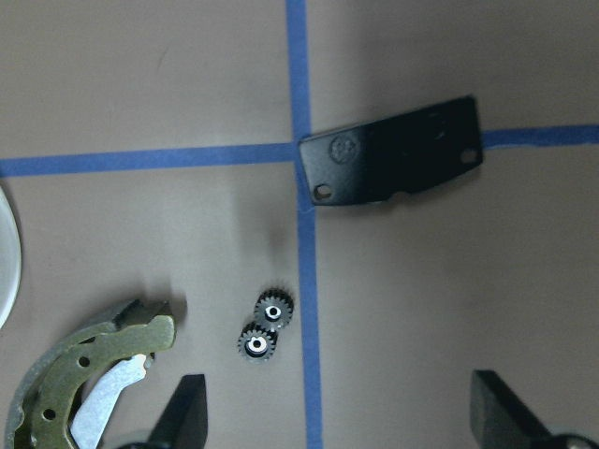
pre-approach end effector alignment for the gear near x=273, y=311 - Left: 1.1 in; up: 0.0 in
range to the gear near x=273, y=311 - 9.6 in
